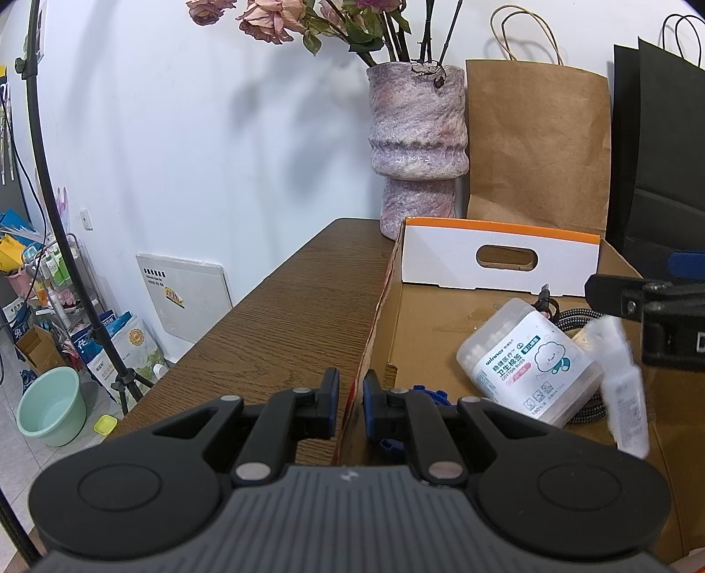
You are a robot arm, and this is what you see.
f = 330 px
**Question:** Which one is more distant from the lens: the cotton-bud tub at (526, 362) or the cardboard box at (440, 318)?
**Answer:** the cardboard box

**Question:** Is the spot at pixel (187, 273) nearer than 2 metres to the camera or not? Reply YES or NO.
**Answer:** YES

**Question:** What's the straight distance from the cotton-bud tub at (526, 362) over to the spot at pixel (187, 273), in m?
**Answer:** about 0.900 metres

